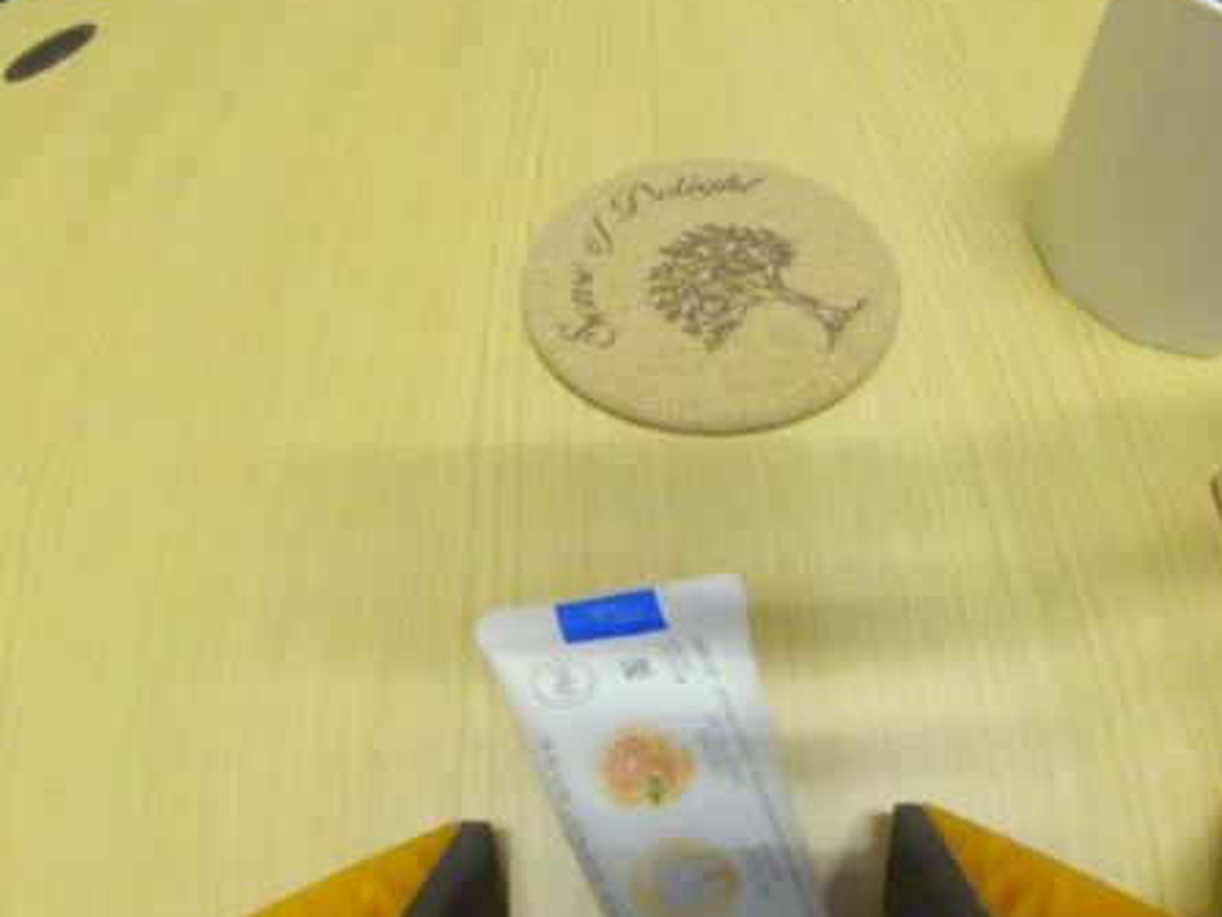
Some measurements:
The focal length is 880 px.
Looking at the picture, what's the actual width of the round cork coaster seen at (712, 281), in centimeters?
9.7 cm
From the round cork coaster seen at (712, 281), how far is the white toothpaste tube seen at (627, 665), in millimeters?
115 mm
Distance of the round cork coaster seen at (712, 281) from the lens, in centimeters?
22.0 cm
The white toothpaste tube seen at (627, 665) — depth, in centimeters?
16.4 cm
